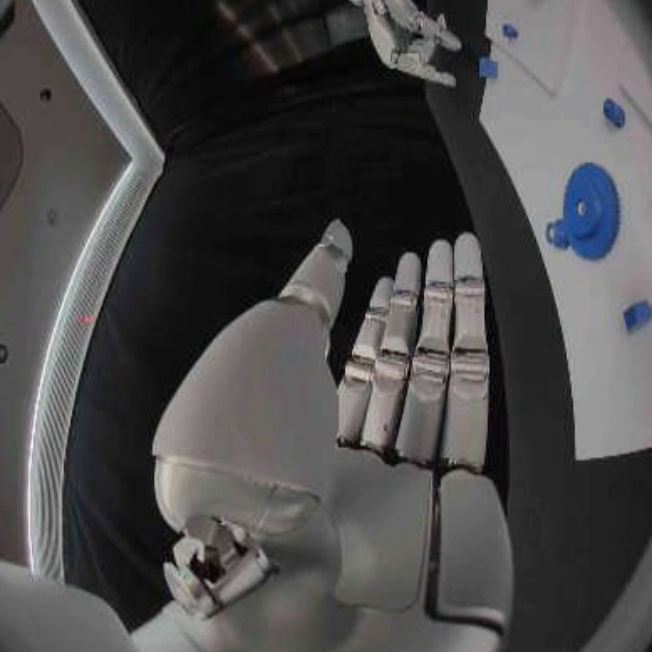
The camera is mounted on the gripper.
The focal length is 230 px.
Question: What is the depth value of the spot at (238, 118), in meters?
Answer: 1.151 meters.

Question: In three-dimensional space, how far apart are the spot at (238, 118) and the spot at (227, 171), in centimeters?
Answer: 46.1 centimeters.

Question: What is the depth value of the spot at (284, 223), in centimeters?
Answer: 77.8 centimeters.

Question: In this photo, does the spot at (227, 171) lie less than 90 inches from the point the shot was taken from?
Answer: Yes.

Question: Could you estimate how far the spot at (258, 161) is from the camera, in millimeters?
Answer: 963 millimeters.

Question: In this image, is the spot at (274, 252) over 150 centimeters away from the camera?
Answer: No.

